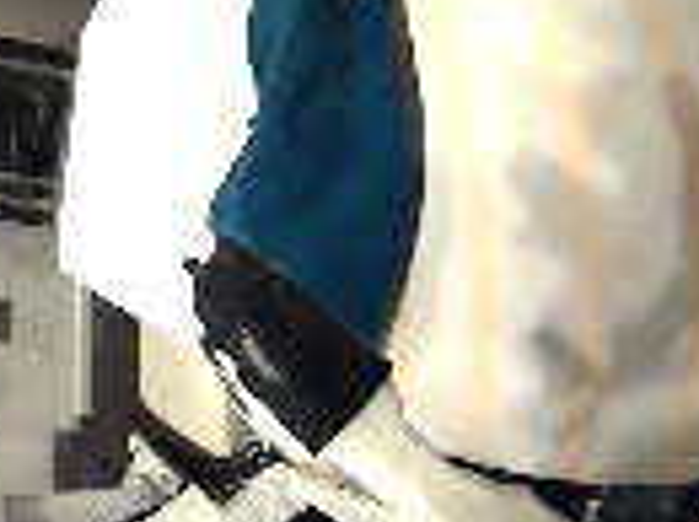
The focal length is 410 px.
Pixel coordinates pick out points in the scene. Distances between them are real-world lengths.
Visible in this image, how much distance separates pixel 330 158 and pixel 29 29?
2953 millimetres

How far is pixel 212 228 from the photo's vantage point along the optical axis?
349 millimetres

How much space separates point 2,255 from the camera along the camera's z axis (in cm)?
243.2

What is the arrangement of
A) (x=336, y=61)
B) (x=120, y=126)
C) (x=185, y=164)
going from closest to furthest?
(x=336, y=61) → (x=185, y=164) → (x=120, y=126)

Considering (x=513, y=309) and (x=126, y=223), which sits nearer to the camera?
(x=513, y=309)

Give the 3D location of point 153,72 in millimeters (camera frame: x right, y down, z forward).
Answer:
(-351, -339, 642)

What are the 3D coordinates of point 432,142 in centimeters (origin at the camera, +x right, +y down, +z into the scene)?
(6.0, -7.7, 29.0)

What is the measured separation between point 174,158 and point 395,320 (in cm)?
41.6

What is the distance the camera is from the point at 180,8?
1.850 ft

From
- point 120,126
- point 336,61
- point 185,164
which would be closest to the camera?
point 336,61

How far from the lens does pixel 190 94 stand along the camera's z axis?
1.736 feet

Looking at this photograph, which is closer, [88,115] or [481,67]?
[481,67]

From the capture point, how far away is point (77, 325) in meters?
2.915

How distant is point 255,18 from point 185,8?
36.4 centimetres

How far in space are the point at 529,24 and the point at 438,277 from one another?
6.59 inches

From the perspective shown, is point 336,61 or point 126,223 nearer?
point 336,61

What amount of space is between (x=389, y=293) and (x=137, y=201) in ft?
1.806

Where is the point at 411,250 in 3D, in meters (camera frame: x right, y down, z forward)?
(0.043, -0.006, 0.309)

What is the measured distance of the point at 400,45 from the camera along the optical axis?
0.979ft

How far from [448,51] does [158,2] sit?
0.681 metres

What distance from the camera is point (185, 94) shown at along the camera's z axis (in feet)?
1.774

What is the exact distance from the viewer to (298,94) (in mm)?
242

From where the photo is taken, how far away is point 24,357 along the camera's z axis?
2639mm
